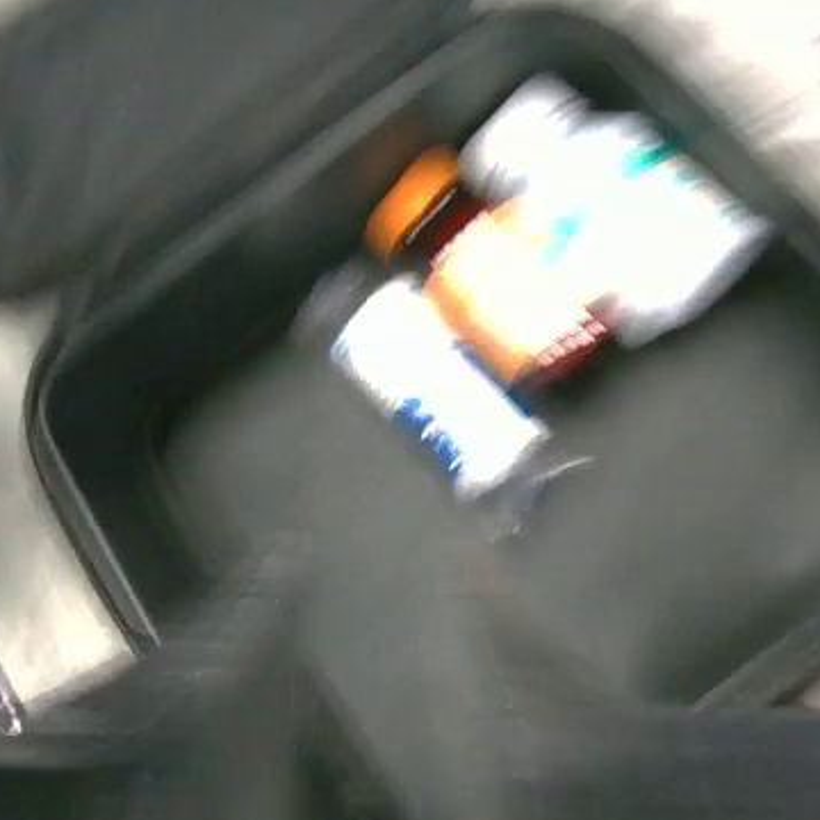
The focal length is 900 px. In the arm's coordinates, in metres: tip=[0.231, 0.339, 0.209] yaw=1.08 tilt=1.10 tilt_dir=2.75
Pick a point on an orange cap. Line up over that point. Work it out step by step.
Orange cap: at (433, 174)
Where the gripper would land: (496, 602)
Gap right in the picture ≈ -0.014 m
Gap up in the picture ≈ 0.147 m
Picture right, in the arm's axes = (cos(yaw), sin(yaw)) = (cos(1.08), sin(1.08)) = (0.471, 0.882)
Picture up, in the arm's axes = (-sin(yaw), cos(yaw)) = (-0.882, 0.471)
Move = gap right × picture right + gap up × picture up = -0.014 × (0.471, 0.882) + 0.147 × (-0.882, 0.471) = (-0.136, 0.057) m
Goal = tip + move = (0.231, 0.339) + (-0.136, 0.057) = (0.095, 0.396) m
Length of the move = √((-0.136)² + 0.057²) = 0.147 m
Already lined up (within 0.02 m)? 0.147 ≥ 0.02, so no
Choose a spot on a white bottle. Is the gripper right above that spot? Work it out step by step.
White bottle: at (629, 219)
Where the gripper would land: (496, 602)
Gap right in the picture ≈ 0.053 m
Gap up in the picture ≈ 0.124 m
Picture right, in the arm's axes = (cos(yaw), sin(yaw)) = (cos(1.08), sin(1.08)) = (0.471, 0.882)
Picture up, in the arm's axes = (-sin(yaw), cos(yaw)) = (-0.882, 0.471)
Move = gap right × picture right + gap up × picture up = 0.053 × (0.471, 0.882) + 0.124 × (-0.882, 0.471) = (-0.084, 0.105) m
Goal = tip + move = (0.231, 0.339) + (-0.084, 0.105) = (0.147, 0.444) m
Length of the move = √((-0.084)² + 0.105²) = 0.134 m
Lined up (within 0.02 m)? 0.134 ≥ 0.02, so no
